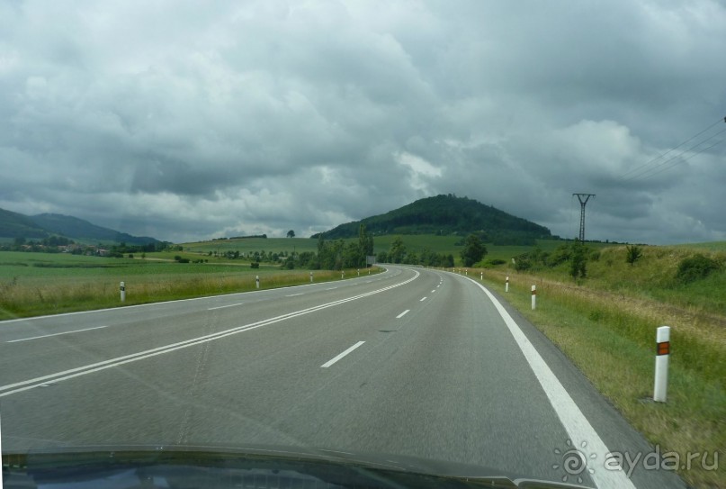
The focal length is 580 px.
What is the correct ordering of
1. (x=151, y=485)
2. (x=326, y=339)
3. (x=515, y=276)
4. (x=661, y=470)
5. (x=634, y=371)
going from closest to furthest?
(x=151, y=485) < (x=661, y=470) < (x=634, y=371) < (x=326, y=339) < (x=515, y=276)

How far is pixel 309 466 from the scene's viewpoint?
3818 mm

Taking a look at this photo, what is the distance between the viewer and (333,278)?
56594 mm

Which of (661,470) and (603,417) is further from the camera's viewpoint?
(603,417)

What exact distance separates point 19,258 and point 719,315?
1247 inches

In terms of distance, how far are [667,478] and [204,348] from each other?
329 inches

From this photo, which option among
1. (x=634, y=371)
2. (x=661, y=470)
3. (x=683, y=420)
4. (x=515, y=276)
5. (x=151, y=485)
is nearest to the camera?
(x=151, y=485)

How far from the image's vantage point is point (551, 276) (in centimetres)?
6309

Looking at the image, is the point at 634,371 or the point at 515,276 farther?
the point at 515,276

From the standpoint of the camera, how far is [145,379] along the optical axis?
316 inches

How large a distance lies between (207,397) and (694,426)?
5.35 meters

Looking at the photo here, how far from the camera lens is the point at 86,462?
148 inches

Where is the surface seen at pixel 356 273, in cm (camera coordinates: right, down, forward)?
(-79, 359, 7262)

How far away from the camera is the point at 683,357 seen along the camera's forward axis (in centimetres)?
1123

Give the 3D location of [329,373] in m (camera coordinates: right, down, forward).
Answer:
(-0.49, 1.90, 8.60)

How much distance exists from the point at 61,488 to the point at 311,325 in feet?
38.3

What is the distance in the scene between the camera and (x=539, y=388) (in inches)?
307

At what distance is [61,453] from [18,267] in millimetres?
26469

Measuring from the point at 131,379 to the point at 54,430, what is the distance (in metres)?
2.51

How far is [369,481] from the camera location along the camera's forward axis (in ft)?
11.5

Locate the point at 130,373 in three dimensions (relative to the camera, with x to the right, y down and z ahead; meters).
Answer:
(-3.38, 1.88, 8.48)

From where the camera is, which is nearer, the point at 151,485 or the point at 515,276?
the point at 151,485

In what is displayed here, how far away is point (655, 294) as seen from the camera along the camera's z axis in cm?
4200
